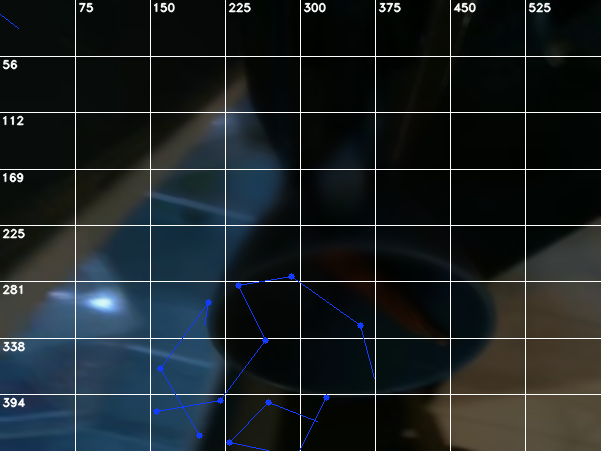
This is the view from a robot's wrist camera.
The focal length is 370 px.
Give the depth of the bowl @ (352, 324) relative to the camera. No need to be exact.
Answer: about 15 centimeters
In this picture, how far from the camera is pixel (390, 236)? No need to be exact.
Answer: about 8 centimeters
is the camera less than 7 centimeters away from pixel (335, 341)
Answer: no
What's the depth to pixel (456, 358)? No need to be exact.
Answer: about 12 centimeters
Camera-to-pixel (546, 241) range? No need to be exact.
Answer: about 84 centimeters
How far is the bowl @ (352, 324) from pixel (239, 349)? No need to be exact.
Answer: about 5 centimeters
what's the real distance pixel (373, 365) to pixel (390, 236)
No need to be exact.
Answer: about 8 centimeters
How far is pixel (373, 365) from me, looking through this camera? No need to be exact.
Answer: about 14 centimeters
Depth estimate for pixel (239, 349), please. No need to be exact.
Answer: about 12 centimeters
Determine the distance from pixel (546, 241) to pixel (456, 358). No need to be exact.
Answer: about 89 centimeters
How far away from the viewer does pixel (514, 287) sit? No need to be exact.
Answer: about 91 centimeters
